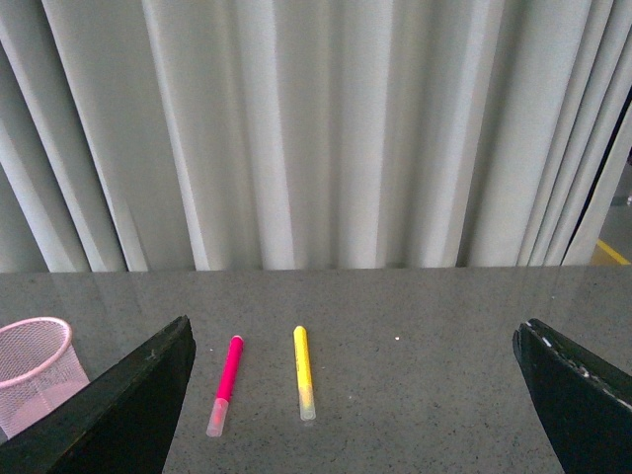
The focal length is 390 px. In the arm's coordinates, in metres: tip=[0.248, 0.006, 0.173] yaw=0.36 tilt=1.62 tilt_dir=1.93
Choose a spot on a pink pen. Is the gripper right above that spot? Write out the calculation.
Pink pen: at (225, 383)
Going straight down, the gripper lands: below the picture
Error right in the picture ≈ -0.118 m
Error up in the picture ≈ 0.240 m
Picture right, in the arm's axes = (cos(yaw), sin(yaw)) = (cos(0.36), sin(0.36)) = (0.936, 0.352)
Picture up, in the arm's axes = (-sin(yaw), cos(yaw)) = (-0.352, 0.936)
Move = error right × picture right + error up × picture up = -0.118 × (0.936, 0.352) + 0.240 × (-0.352, 0.936) = (-0.195, 0.183) m
Goal = tip + move = (0.248, 0.006) + (-0.195, 0.183) = (0.053, 0.189) m
Length of the move = √((-0.195)² + 0.183²) = 0.267 m
Lined up (within 0.02 m)? 0.267 ≥ 0.02, so no
